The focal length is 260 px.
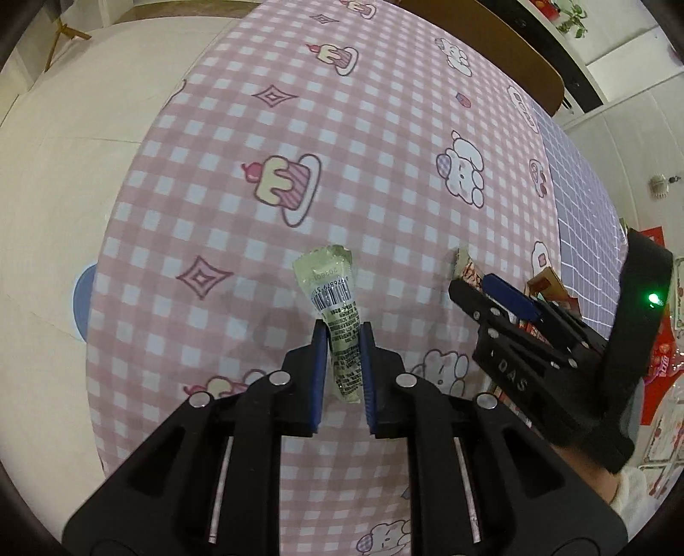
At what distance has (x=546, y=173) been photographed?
301mm

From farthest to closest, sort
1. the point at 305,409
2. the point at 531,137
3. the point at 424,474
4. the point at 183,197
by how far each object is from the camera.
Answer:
the point at 531,137 → the point at 183,197 → the point at 305,409 → the point at 424,474

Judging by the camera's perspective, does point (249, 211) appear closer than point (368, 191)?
Yes

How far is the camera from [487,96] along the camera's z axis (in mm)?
276

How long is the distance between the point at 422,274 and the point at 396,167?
0.086 m

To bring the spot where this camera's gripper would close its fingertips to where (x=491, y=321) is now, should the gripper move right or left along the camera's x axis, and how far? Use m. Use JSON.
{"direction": "right", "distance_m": 0.087}

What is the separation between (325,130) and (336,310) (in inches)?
5.37

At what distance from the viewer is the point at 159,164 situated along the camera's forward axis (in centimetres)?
13.6

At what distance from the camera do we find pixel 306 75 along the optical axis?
0.599ft

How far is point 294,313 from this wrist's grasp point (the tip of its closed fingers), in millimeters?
39

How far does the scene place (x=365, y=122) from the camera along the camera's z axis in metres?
0.194

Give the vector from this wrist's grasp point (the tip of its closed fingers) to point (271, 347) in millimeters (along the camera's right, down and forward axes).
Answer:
(-43, 15, 17)

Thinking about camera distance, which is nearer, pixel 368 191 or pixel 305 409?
pixel 305 409

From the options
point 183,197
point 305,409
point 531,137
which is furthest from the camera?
point 531,137

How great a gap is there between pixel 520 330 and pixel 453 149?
0.181m

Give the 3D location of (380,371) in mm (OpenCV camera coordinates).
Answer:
(12, 37, 86)

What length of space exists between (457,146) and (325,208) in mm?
159

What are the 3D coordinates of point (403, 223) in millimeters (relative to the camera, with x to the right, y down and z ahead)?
(44, -30, 191)

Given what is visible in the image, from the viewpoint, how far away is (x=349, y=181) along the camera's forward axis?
0.181 metres

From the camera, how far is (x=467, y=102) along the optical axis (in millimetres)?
253

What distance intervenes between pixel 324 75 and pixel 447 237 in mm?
177

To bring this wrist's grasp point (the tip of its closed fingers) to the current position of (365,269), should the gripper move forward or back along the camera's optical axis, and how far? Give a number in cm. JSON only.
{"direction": "forward", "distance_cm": 4.5}

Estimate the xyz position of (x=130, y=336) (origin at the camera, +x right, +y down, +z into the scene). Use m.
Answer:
(-0.131, 0.044, 0.117)

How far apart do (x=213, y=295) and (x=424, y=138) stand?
21.3 cm

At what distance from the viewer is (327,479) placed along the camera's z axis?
143mm

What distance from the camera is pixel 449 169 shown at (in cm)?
21.8
